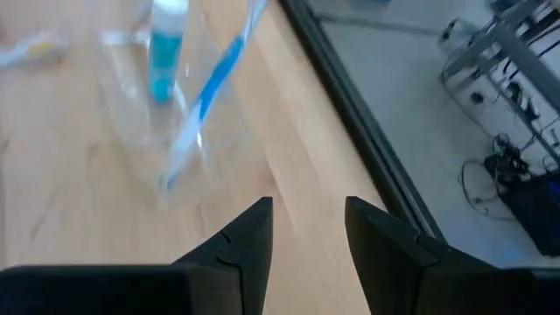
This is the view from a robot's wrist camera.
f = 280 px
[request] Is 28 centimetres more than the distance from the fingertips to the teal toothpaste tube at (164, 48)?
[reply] yes
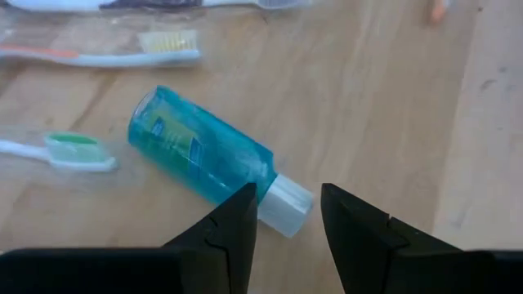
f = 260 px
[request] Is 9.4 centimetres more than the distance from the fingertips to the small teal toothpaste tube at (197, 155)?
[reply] yes
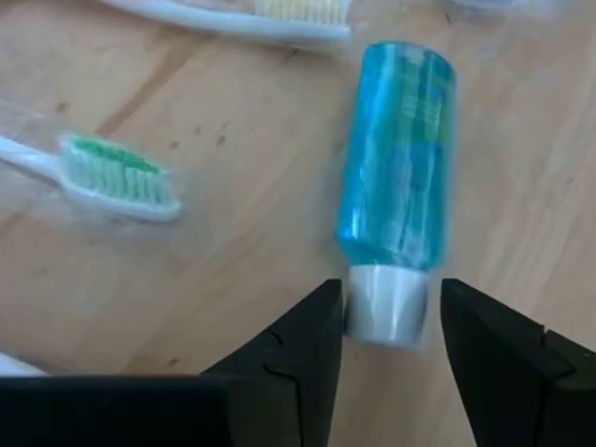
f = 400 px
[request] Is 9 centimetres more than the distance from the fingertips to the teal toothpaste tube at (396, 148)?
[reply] yes
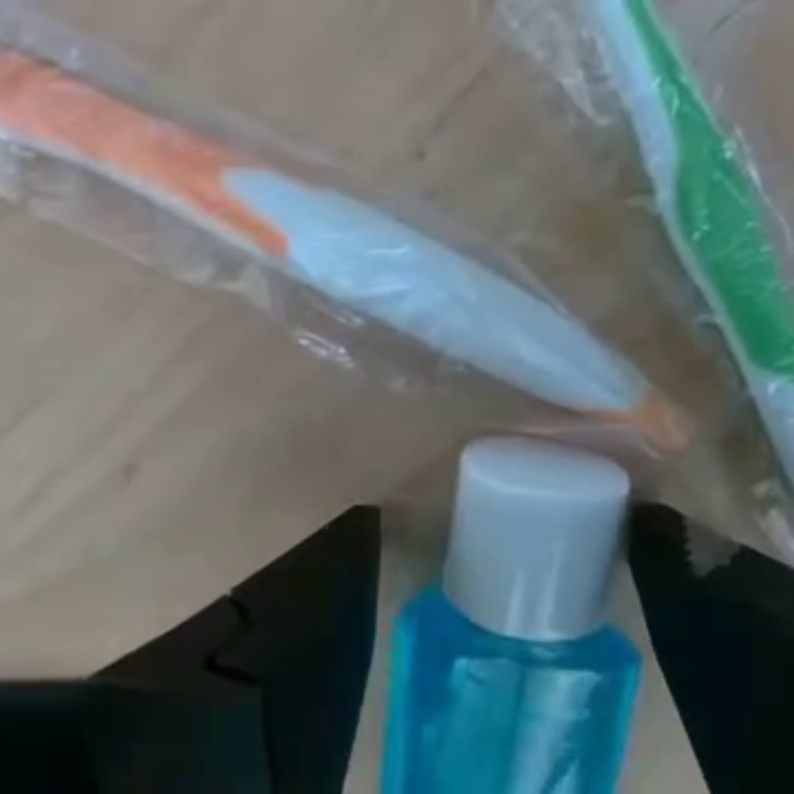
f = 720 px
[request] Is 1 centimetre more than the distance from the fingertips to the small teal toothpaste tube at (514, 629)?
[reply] no
